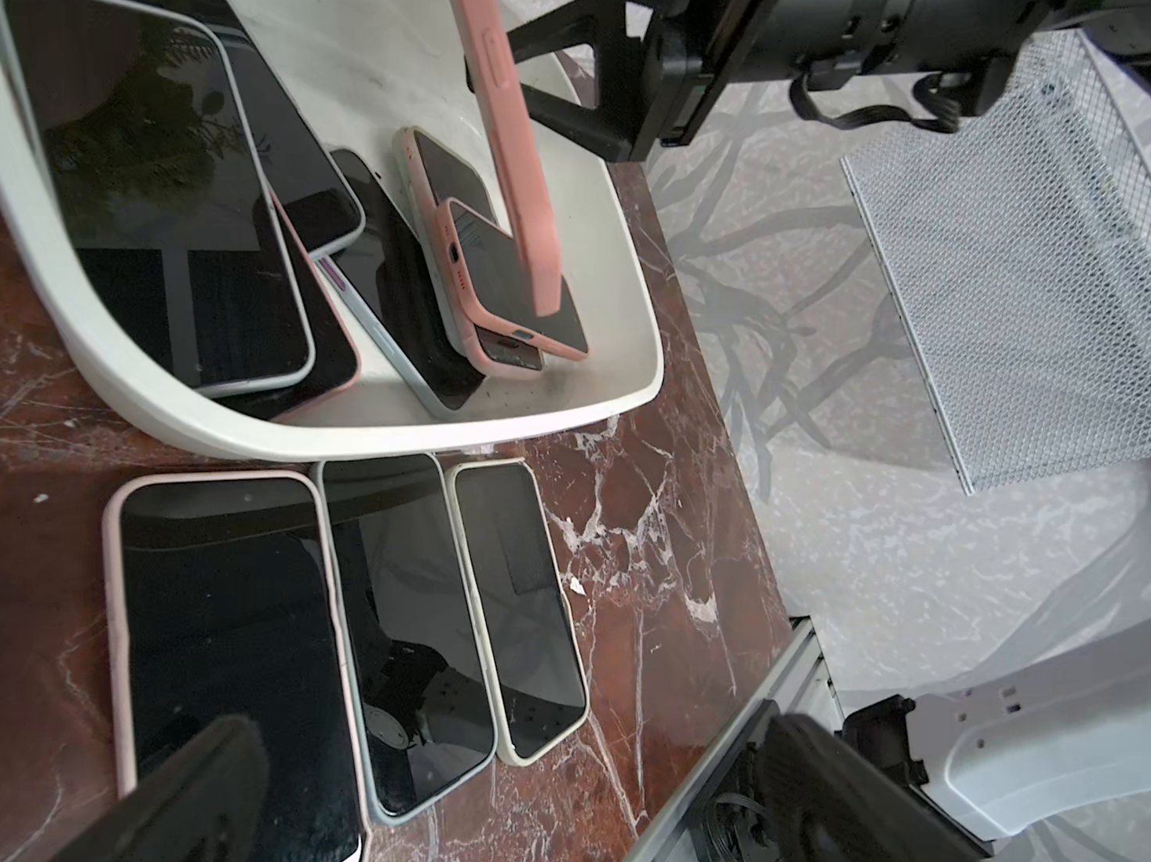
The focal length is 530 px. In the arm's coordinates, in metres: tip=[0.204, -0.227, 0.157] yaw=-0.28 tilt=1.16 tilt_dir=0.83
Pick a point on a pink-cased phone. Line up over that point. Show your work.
Pink-cased phone: at (521, 164)
Where the gripper would land: (208, 746)
Gap right in the picture ≈ -0.003 m
Gap up in the picture ≈ 0.141 m
Picture right, in the arm's axes = (cos(yaw), sin(yaw)) = (cos(-0.28), sin(-0.28)) = (0.961, -0.276)
Picture up, in the arm's axes = (-sin(yaw), cos(yaw)) = (0.276, 0.961)
Move = gap right · picture right + gap up · picture up = -0.003 · (0.961, -0.276) + 0.141 · (0.276, 0.961) = (0.036, 0.136) m
Target = tip + move = (0.204, -0.227) + (0.036, 0.136) = (0.240, -0.091) m
Distance to move = √(0.036² + 0.136²) = 0.141 m
Already lined up (within 0.02 m)? 0.141 ≥ 0.02, so no
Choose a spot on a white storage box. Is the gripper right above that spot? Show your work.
White storage box: at (359, 43)
Where the gripper would land: (208, 746)
Gap right in the picture ≈ -0.013 m (measured in the arm's xy plane; from this camera angle, the point appears right of the landing spot)
Gap up in the picture ≈ 0.369 m
Picture right, in the arm's axes = (cos(yaw), sin(yaw)) = (cos(-0.28), sin(-0.28)) = (0.961, -0.276)
Picture up, in the arm's axes = (-sin(yaw), cos(yaw)) = (0.276, 0.961)
Move = gap right · picture right + gap up · picture up = -0.013 · (0.961, -0.276) + 0.369 · (0.276, 0.961) = (0.089, 0.358) m
Target = tip + move = (0.204, -0.227) + (0.089, 0.358) = (0.293, 0.131) m
Distance to move = √(0.089² + 0.358²) = 0.369 m
Lined up (within 0.02 m)? 0.369 ≥ 0.02, so no
